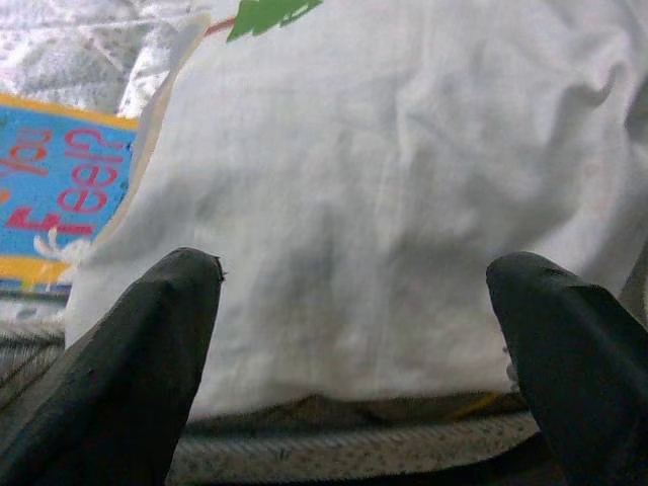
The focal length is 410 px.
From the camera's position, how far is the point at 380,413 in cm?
24.4

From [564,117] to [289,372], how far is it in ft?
0.544

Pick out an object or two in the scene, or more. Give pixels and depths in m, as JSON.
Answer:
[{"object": "pillow", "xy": [384, 203], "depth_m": 0.176}, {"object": "book", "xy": [51, 187], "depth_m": 0.272}]

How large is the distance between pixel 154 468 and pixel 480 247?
0.156m

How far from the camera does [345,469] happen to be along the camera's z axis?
0.322m

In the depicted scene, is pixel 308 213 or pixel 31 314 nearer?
pixel 308 213

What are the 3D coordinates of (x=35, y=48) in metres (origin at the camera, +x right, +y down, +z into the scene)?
(-0.267, -0.177, 0.380)

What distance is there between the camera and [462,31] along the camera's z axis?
0.184m

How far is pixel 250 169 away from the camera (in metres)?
0.178

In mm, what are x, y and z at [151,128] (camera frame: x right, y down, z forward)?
(-80, -52, 190)

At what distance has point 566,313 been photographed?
0.072 metres

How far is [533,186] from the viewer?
17.7 cm

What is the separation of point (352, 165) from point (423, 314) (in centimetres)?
7.7

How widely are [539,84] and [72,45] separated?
42.3 cm

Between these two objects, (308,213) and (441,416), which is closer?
(308,213)

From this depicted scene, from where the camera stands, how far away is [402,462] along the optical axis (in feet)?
1.061

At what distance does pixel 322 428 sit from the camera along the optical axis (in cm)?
25.1
